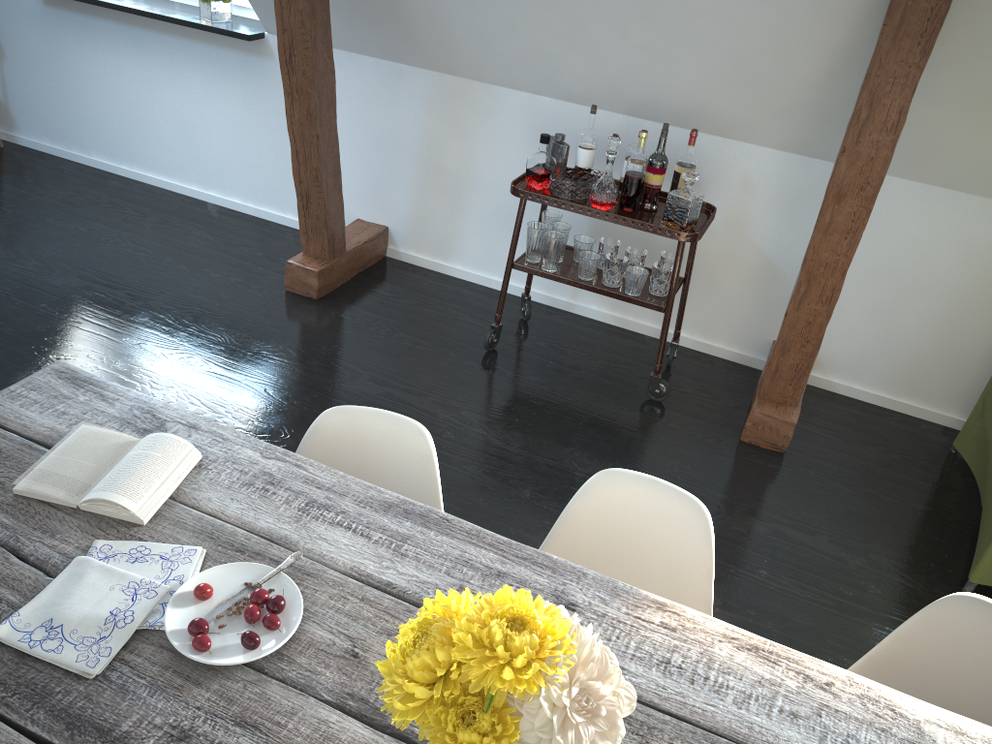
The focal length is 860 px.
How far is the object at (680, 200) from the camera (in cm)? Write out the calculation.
Opposite edges: (691, 170), (678, 228)
Real span ~ 22.0 cm
Span in the image = sqrt((691 - 678)**2 + (228 - 170)**2) = 59 px
Distance from the camera = focal length * real span / span in the image = 860 * 22.0 / 59 = 320.7 cm
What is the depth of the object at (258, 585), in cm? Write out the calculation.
Opposite edges: (205, 619), (301, 551)
Real span ~ 18.6 cm
Span in the image = sqrt((301 - 205)**2 + (619 - 551)**2) = 118 px
Distance from the camera = focal length * real span / span in the image = 860 * 18.6 / 118 = 135.6 cm
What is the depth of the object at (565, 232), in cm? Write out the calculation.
Opposite edges: (552, 222), (562, 262)
Real span ~ 17.1 cm
Span in the image = sqrt((562 - 552)**2 + (262 - 222)**2) = 41 px
Distance from the camera = focal length * real span / span in the image = 860 * 17.1 / 41 = 358.7 cm
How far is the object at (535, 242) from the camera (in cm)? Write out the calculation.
Opposite edges: (537, 221), (535, 263)
Real span ~ 17.5 cm
Span in the image = sqrt((537 - 535)**2 + (263 - 221)**2) = 42 px
Distance from the camera = focal length * real span / span in the image = 860 * 17.5 / 42 = 358.3 cm
